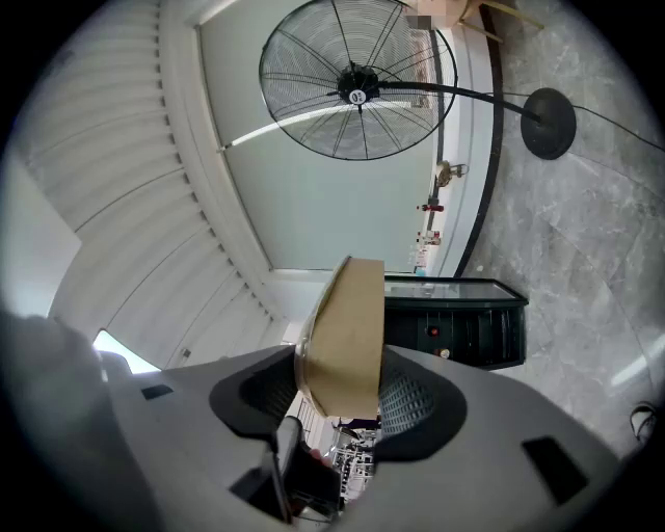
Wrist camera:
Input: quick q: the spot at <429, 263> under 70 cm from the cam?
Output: no
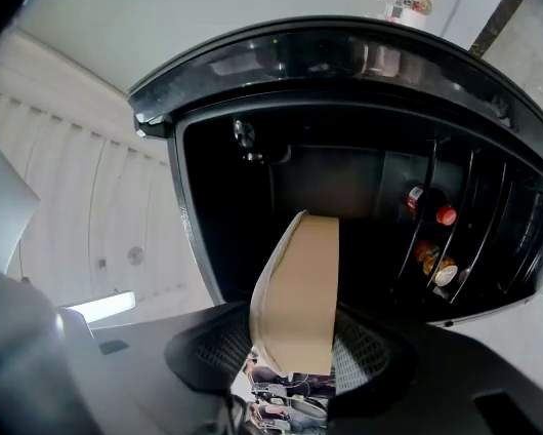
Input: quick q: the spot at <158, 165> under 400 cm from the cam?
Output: yes
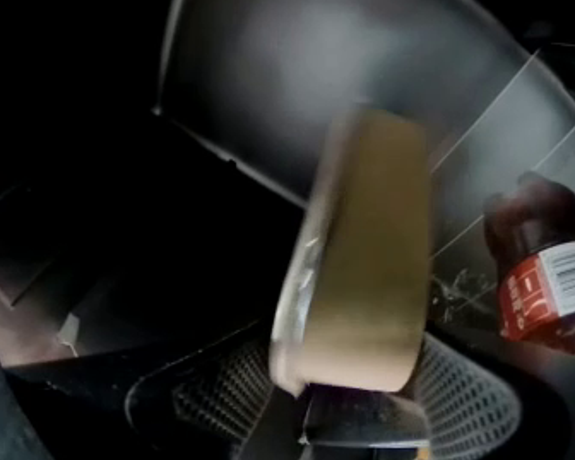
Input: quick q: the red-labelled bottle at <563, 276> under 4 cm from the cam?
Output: no
